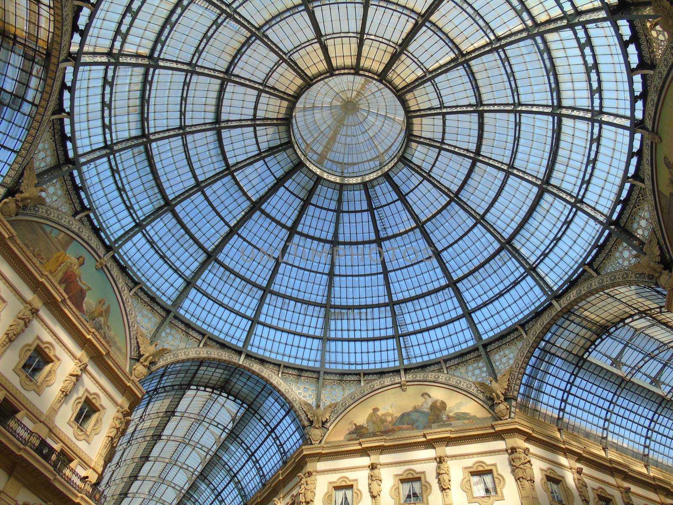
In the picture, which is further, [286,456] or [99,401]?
[286,456]

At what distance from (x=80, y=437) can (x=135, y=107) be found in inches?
724

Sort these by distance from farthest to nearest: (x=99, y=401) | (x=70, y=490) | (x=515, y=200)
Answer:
(x=515, y=200) → (x=99, y=401) → (x=70, y=490)

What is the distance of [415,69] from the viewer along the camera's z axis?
32.5m

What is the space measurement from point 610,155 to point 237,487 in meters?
39.2

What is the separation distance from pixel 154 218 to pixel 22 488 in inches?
655

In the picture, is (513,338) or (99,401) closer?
(99,401)

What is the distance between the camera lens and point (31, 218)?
2511cm

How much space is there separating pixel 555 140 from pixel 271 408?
27051mm

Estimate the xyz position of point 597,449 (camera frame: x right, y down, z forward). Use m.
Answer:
(18.23, 13.74, 35.16)

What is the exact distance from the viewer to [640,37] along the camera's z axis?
21.0m

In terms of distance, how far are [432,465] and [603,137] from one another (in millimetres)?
21122

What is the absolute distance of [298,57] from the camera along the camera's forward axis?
3212cm

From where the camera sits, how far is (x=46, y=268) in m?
25.5

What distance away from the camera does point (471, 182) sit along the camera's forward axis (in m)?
35.3

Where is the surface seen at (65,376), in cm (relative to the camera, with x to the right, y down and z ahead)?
(-1350, 618, 2514)

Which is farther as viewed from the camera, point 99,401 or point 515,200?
point 515,200

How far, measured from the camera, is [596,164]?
28.7 meters

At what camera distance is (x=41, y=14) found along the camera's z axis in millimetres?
22391

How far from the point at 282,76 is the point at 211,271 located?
48.0 feet

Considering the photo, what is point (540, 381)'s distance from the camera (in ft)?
115

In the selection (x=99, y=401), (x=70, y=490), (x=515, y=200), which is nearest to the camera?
(x=70, y=490)

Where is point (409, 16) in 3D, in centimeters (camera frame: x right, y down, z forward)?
(421, -1369, 2922)
